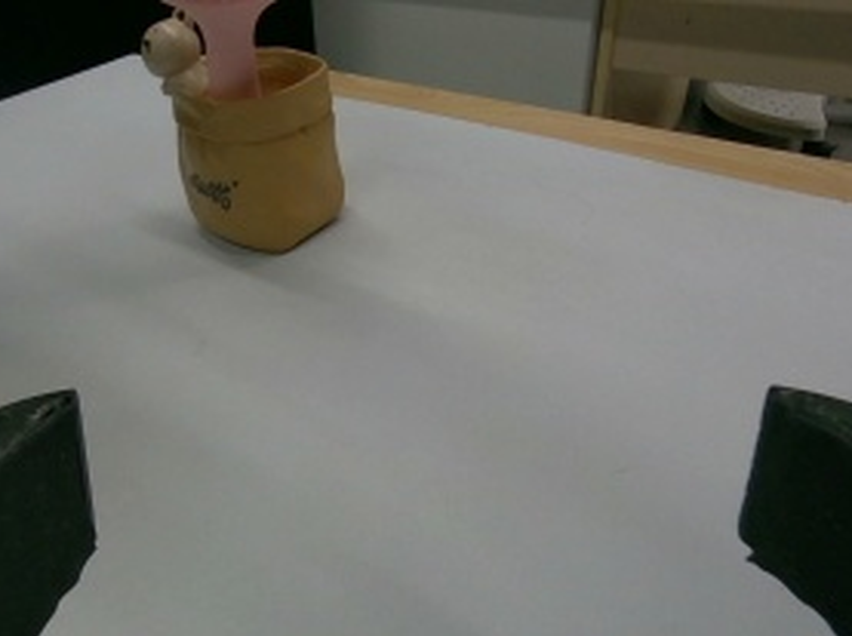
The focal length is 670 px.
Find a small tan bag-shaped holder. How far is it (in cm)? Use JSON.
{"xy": [259, 149], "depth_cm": 29.9}
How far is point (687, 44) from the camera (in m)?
1.28
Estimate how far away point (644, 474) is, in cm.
20.9
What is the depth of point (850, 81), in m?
1.15
